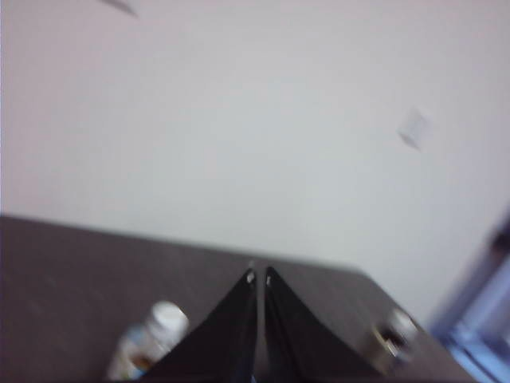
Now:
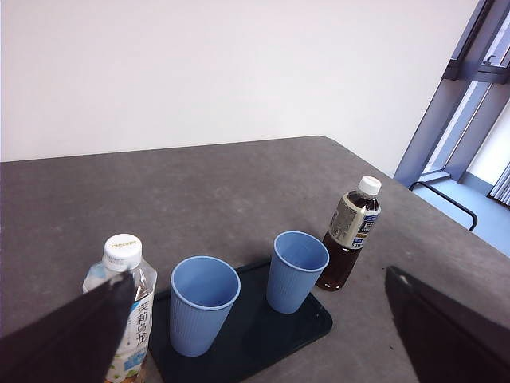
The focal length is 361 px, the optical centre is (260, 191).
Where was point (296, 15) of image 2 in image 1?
[349, 158]
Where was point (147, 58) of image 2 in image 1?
[218, 167]
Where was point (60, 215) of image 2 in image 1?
[105, 284]
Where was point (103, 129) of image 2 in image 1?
[163, 217]
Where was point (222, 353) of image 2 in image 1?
out of view
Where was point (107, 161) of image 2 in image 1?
[158, 245]
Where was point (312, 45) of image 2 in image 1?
[359, 185]
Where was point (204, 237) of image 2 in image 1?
hidden
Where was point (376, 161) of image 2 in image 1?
[407, 307]
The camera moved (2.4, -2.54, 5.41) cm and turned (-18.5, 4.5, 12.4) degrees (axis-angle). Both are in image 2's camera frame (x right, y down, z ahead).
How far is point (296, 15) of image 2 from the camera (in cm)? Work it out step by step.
Same point in image 1: (349, 158)
Lens distortion: small
Without the rotation = (349, 158) rotated by (18.5, -4.5, -12.4) degrees = (303, 17)
Parallax in x = 303 - 296 = 7 px, too small to triangulate
Depth ≈ 90.7 cm
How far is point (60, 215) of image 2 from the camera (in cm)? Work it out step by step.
Same point in image 1: (105, 284)
Lens distortion: small
Without the rotation = (105, 284) rotated by (18.5, -4.5, -12.4) degrees = (89, 201)
Parallax in x = 89 - 60 = 29 px
Pixels from centre = 89 - 260 = -171 px
Depth = (focal length * move right - pixels from centre * move ahead) / parallax = (361 * 2.4 - (-171) * 5.41) / 29 = (866.4 - (-925.11)) / 29 = 1791.51 / 29 = 61.8 cm
